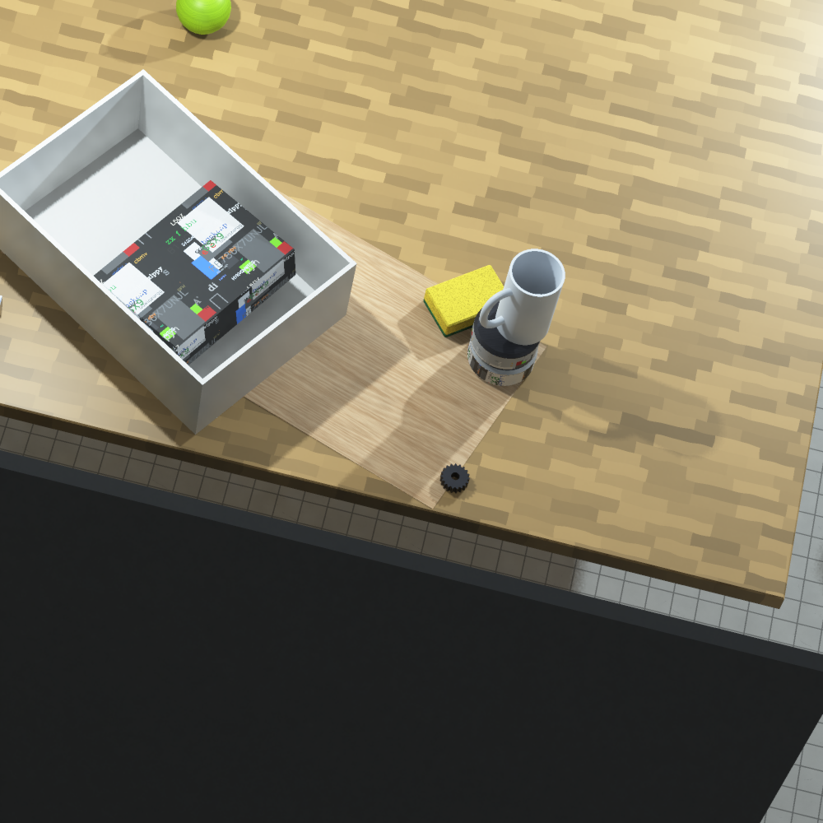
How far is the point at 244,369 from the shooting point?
383.0cm

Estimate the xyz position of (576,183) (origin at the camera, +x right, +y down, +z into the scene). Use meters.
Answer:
(0.214, -0.295, 4.117)

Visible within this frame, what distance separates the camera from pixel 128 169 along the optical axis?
4.034 meters

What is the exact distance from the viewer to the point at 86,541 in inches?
134.59

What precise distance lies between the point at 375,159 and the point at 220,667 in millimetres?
802

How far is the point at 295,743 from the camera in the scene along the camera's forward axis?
3743mm

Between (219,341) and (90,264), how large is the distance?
191 mm

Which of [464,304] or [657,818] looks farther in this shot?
[464,304]

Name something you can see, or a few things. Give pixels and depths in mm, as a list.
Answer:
- mug (527,297): 3808 mm
- gear (452,482): 3857 mm

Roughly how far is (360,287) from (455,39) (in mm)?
417

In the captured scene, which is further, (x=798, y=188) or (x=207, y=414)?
(x=798, y=188)

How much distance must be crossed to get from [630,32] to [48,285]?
34.94 inches

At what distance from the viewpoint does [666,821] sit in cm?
371.3

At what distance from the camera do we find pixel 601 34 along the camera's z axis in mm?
4244

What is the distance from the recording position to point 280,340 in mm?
3852

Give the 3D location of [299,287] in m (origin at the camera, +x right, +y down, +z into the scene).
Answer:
(-0.141, -0.155, 3.979)

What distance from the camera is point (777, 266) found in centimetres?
409.3
